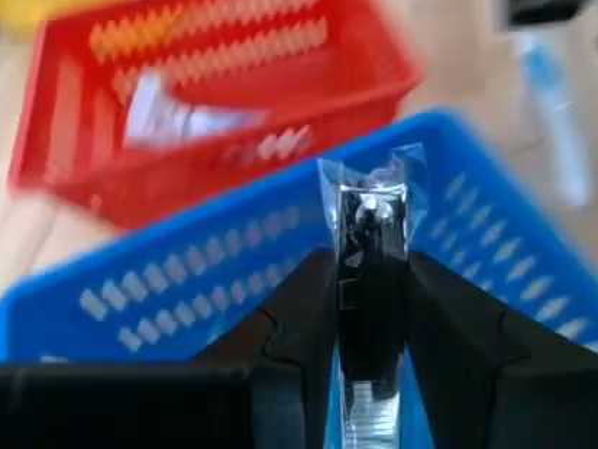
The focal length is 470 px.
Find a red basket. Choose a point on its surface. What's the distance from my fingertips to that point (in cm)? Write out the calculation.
Where the fingertips would meet: at (370, 274), depth ≈ 11.0 cm
Red basket: at (267, 38), depth ≈ 25.3 cm
Ahead = object depth − fingertip depth = 25.3 − 11.0 = 14.3 cm
Right of the fingertips ≈ -4.2 cm
Down from the fingertips ≈ -10.2 cm
Distance = √(ahead² + right² + down²) = √(14.3² + (-4.2)² + (-10.2)²) = 18.1 cm
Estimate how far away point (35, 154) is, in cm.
17.5
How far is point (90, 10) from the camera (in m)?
0.222
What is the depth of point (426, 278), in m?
0.088
